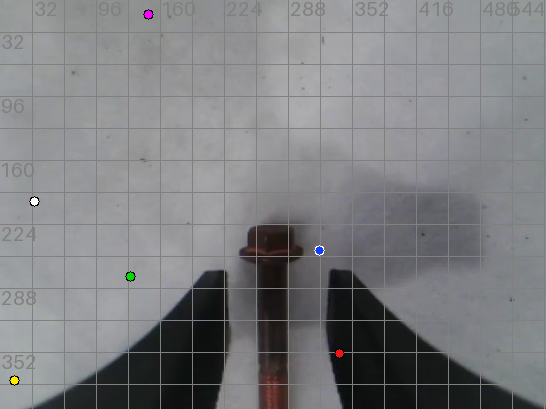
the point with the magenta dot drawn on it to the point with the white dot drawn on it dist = 70 mm
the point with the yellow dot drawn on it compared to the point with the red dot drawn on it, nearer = the point with the red dot drawn on it
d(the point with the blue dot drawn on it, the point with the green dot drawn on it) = 63 mm
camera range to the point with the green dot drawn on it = 139 mm
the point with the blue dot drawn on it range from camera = 140 mm
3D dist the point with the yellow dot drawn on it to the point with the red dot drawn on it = 111 mm
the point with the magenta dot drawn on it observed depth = 135 mm
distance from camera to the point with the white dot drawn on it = 138 mm
